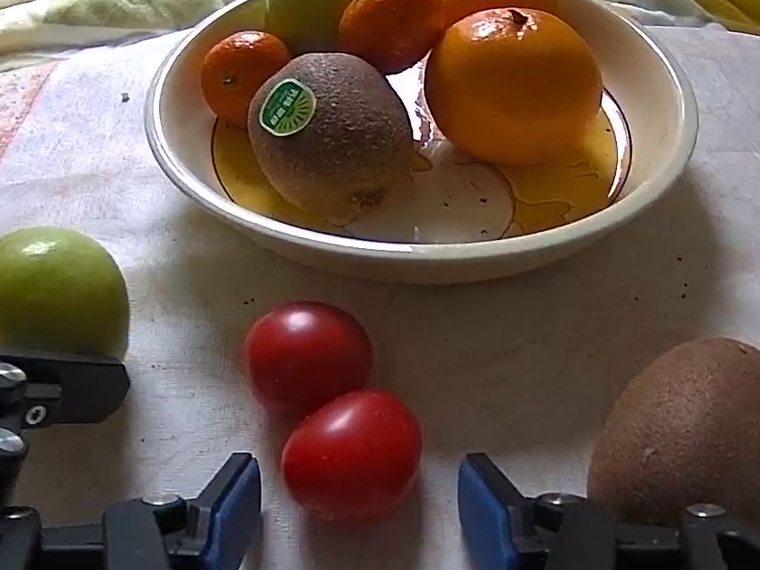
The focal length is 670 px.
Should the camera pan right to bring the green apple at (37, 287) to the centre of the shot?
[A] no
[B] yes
A

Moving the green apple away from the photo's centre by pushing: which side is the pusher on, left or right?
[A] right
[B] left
A

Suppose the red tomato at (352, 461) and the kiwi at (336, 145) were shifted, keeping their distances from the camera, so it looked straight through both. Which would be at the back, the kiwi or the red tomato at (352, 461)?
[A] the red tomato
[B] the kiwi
B

